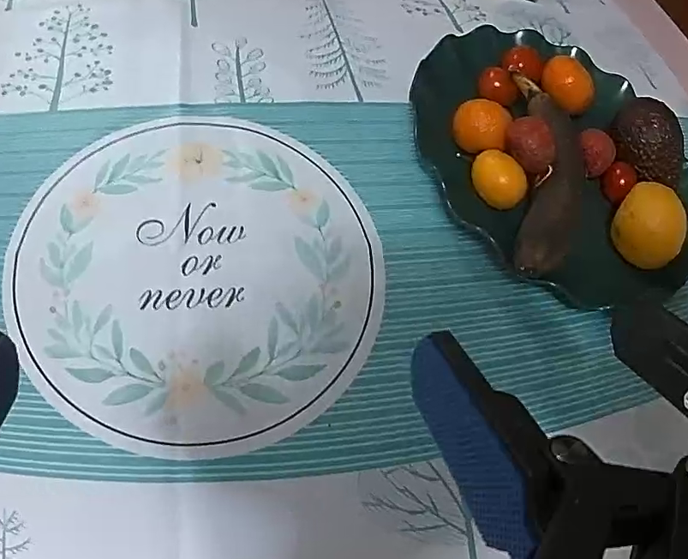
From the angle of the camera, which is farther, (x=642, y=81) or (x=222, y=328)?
(x=642, y=81)

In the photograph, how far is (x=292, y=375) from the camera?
0.250m

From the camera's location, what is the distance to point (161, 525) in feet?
0.672

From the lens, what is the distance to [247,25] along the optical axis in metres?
0.364

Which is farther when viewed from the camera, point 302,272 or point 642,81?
point 642,81

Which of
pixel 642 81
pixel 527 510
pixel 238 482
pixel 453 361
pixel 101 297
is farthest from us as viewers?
pixel 642 81

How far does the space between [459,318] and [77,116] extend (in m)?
0.263

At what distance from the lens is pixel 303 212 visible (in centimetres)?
29.3

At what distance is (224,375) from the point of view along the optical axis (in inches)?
9.53

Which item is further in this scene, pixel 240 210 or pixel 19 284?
pixel 240 210

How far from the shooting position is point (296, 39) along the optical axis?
1.194 ft

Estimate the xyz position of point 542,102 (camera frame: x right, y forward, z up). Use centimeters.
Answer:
(13.8, 32.2, 10.9)

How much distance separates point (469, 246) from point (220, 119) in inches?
6.76

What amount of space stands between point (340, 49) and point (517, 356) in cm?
24.9

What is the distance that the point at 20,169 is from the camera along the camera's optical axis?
26.7 cm

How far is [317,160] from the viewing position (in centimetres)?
31.3

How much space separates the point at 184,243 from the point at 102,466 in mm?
124

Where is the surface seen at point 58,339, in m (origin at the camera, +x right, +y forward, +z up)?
(-0.137, 0.230, -0.033)

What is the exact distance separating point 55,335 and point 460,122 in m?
0.261

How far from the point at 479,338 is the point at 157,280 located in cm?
17.3

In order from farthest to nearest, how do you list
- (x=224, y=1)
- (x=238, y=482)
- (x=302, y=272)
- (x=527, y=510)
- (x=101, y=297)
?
(x=224, y=1) → (x=302, y=272) → (x=101, y=297) → (x=238, y=482) → (x=527, y=510)

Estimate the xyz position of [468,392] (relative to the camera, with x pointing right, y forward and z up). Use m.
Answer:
(0.024, 0.098, -0.022)

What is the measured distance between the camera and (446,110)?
1.097 feet
